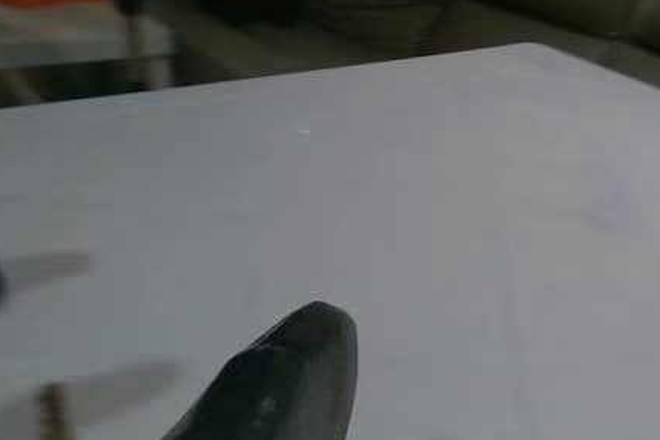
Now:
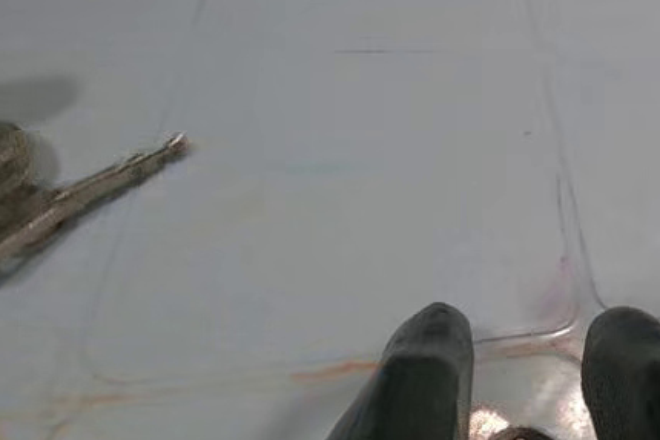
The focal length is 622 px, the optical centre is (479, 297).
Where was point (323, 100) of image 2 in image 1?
hidden
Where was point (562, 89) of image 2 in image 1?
[516, 382]
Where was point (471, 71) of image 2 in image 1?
[446, 368]
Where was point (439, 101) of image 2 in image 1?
[422, 398]
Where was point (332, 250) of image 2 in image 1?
out of view
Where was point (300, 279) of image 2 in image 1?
out of view
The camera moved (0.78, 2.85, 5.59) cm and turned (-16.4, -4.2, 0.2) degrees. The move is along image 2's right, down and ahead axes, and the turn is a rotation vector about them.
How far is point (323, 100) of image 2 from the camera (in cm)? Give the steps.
Same point in image 1: hidden, so can't triangulate
Estimated depth ≈ 17.8 cm
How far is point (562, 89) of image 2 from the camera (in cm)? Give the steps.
Same point in image 1: (516, 382)
Lens distortion: small
With the camera's turn undone = (516, 382) rotated by (16.4, 4.2, -0.2) degrees = (562, 202)
Shift in y = 202 − 89 = 113 px
Pixels from centre = 202 − 297 = -95 px
Depth = (focal length × move down − pixels from centre × move ahead) / shift = (622 × 2.85 − (-95) × 5.59) / 113 = (1772.7 − (-531.05)) / 113 = 2303.75 / 113 = 20.4 cm
